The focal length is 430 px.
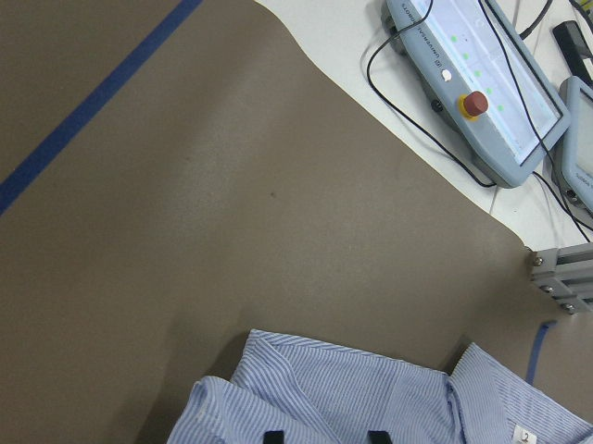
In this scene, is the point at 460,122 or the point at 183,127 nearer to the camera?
the point at 183,127

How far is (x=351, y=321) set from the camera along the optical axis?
0.30 m

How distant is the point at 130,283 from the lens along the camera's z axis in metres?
0.24

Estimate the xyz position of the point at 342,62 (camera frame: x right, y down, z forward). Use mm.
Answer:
(53, -189, 503)

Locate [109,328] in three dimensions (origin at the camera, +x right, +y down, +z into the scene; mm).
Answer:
(-99, 55, 227)

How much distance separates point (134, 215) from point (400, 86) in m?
0.41

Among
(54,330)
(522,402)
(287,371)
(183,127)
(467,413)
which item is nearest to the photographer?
(54,330)

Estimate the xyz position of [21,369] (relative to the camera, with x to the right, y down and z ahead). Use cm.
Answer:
(-13.2, 7.0, 20.5)

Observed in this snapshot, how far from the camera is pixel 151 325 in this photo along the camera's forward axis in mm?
238

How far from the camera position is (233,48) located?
1.011 ft

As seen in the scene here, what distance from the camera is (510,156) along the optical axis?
0.56 m

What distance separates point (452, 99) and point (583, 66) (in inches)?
15.78

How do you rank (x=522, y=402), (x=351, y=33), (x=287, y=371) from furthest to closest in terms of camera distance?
(x=351, y=33), (x=522, y=402), (x=287, y=371)

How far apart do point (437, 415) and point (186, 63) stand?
30.5 centimetres

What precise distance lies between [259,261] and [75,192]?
0.373 ft

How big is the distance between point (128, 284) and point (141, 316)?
0.02m

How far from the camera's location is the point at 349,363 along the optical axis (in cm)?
28.9

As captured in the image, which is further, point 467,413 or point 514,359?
point 514,359

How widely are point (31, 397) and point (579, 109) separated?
0.80 m

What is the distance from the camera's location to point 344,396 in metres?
0.28

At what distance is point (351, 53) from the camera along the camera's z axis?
1.686 feet

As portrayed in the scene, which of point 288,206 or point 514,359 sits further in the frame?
point 514,359

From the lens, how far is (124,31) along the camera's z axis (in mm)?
272
